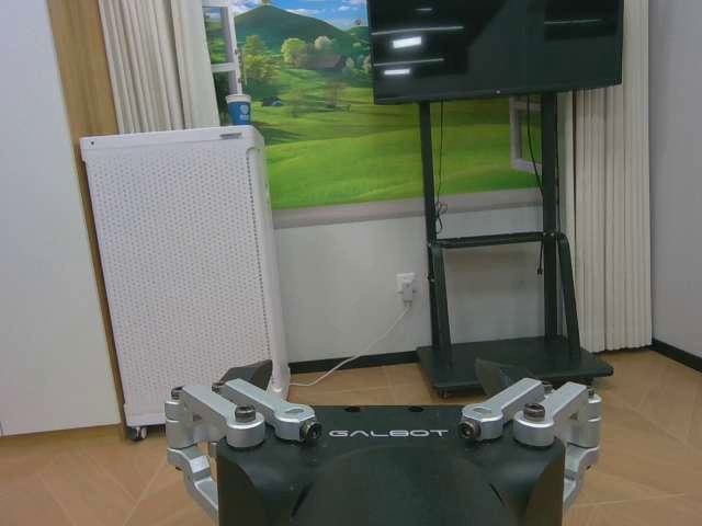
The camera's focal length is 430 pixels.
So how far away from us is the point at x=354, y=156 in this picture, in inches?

Estimated at 74.7 inches.

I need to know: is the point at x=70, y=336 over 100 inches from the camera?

no

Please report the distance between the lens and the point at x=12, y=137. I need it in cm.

134.8 centimeters from the camera.

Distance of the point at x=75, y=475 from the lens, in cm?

It's roughly 136.1 centimeters from the lens.

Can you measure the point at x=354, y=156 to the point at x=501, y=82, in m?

I get 0.652 meters.

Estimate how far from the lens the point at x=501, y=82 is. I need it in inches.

Somewhere near 64.6 inches.

